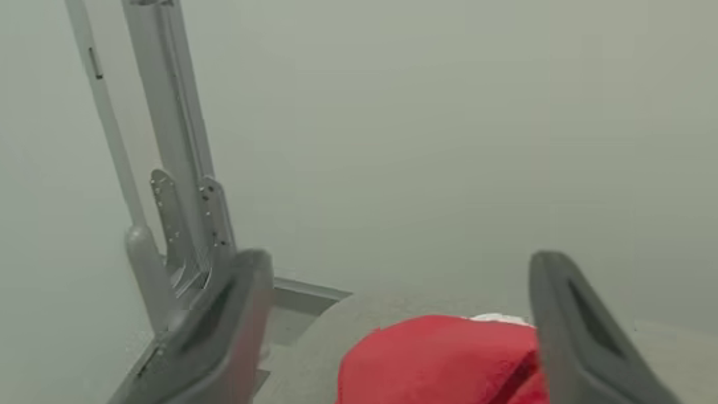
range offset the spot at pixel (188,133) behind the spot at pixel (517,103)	5.9in
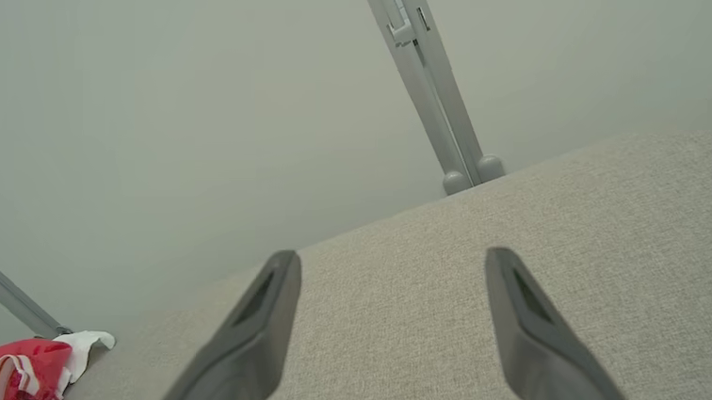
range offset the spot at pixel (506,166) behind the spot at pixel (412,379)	18.2in
